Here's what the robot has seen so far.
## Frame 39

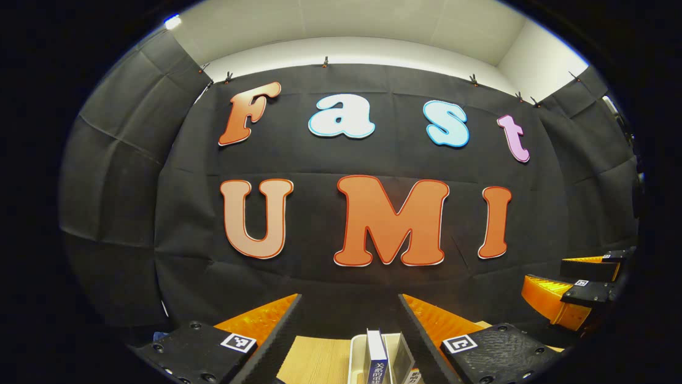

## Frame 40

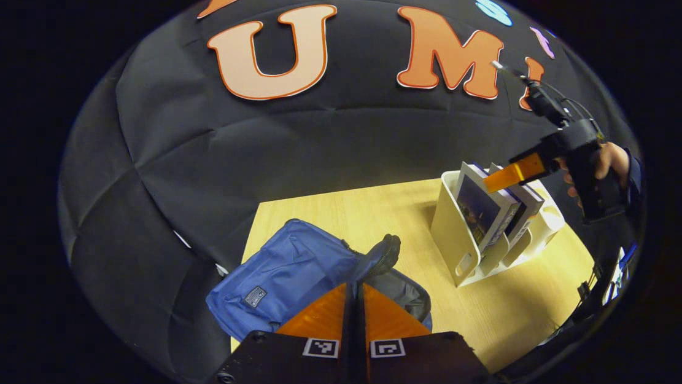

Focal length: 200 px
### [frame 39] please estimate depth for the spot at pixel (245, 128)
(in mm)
Close to 708 millimetres.

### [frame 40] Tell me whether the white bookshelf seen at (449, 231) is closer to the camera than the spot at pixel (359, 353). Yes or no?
No

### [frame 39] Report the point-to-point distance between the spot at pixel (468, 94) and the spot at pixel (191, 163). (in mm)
Roughly 1334 millimetres in a straight line.

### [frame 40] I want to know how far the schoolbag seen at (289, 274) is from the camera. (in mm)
The depth is 342 millimetres.

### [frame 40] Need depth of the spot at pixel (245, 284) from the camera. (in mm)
It's roughly 309 millimetres from the lens.

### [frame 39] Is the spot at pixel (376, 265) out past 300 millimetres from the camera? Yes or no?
Yes

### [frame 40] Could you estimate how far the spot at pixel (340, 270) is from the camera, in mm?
Roughly 358 millimetres.

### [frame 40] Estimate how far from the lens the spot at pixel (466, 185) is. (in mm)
357 millimetres, roughly.

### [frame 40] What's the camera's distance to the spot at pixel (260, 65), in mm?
Roughly 349 millimetres.

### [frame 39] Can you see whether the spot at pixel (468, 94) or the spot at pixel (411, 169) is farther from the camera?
It's the spot at pixel (468, 94).

